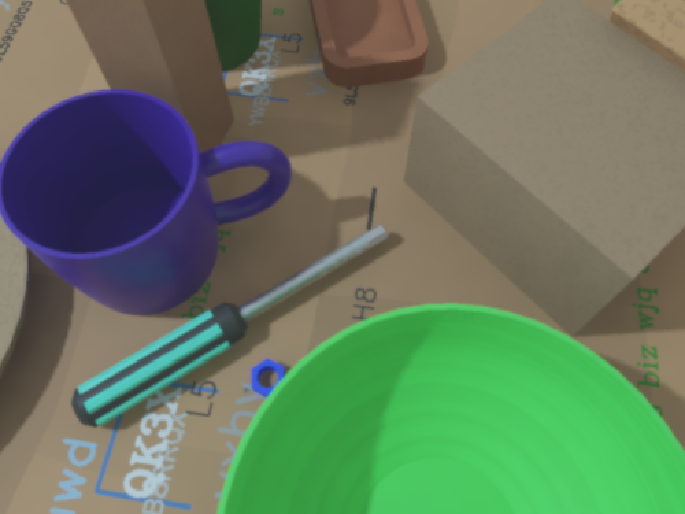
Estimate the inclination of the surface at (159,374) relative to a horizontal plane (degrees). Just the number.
51
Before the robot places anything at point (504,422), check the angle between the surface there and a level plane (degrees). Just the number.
39
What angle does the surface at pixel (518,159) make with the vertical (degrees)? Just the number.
90
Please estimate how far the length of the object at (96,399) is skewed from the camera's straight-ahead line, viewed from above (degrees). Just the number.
57
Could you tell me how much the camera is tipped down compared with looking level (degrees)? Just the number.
66
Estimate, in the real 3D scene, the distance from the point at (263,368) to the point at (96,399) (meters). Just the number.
0.063
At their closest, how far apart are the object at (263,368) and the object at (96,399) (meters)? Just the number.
0.012
